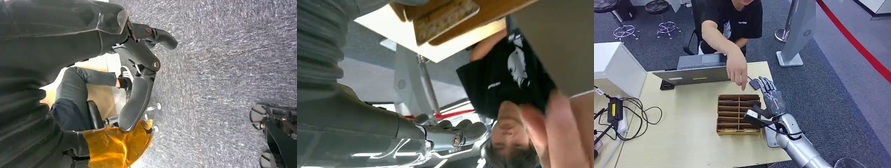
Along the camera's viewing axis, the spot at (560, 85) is 21.0 centimeters out.
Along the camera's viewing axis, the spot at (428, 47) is 43.7 centimeters out.
